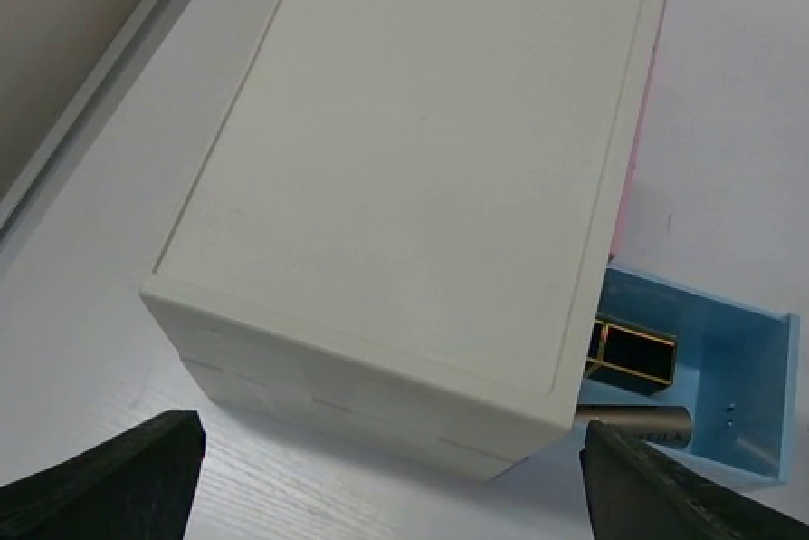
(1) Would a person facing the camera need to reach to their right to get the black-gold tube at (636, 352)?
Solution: no
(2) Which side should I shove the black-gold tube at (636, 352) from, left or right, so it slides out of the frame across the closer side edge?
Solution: left
